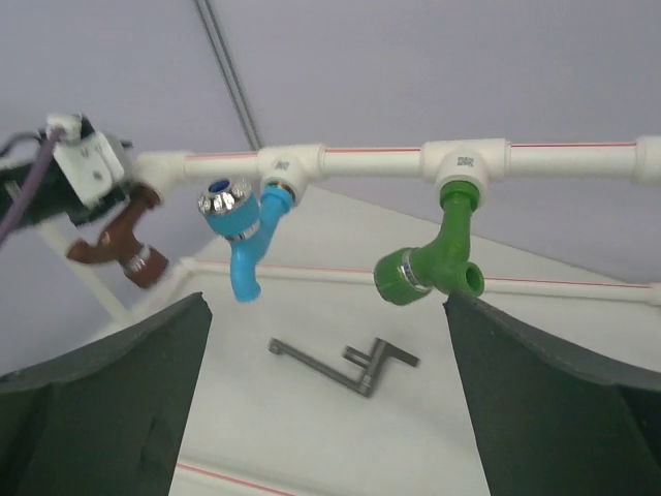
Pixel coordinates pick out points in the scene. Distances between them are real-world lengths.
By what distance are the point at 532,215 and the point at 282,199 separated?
53.3 centimetres

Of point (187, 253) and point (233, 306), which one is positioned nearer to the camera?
point (233, 306)

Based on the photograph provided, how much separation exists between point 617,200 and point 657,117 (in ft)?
0.454

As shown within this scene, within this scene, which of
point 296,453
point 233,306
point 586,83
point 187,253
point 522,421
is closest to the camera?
point 522,421

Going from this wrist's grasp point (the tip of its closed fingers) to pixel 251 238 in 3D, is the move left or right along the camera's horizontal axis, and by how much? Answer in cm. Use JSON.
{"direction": "left", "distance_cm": 5.2}

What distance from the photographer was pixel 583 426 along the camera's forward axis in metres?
0.069

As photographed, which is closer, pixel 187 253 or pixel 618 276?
pixel 618 276

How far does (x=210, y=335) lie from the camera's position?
2.445 feet

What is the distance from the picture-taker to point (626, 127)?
1.629 feet

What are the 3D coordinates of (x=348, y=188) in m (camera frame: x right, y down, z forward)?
(0.041, -0.144, 0.951)

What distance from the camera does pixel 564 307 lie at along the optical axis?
0.643 m

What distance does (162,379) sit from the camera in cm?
10.9

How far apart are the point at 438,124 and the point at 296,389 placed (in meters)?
0.489

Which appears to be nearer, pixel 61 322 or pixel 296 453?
pixel 296 453

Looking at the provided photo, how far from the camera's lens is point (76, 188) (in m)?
0.320

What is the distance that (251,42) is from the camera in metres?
0.821

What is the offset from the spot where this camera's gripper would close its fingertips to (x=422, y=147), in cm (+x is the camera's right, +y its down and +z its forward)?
(7.1, -9.5, 15.5)

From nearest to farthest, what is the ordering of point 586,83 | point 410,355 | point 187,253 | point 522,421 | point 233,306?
point 522,421 < point 586,83 < point 410,355 < point 233,306 < point 187,253

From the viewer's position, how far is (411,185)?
0.819 meters

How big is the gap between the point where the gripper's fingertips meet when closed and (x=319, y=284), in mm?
638

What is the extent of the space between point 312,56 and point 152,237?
0.528 meters

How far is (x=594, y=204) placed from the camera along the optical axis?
0.601 metres

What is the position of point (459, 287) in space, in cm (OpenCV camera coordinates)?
(7.1, 2.1, 22.2)

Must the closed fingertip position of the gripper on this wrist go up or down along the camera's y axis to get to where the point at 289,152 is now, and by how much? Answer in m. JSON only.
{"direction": "up", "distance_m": 0.100}

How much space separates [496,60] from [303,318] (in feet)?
1.666

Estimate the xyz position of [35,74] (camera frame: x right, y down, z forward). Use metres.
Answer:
(-0.478, -0.282, 0.645)

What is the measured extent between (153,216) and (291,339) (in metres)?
0.450
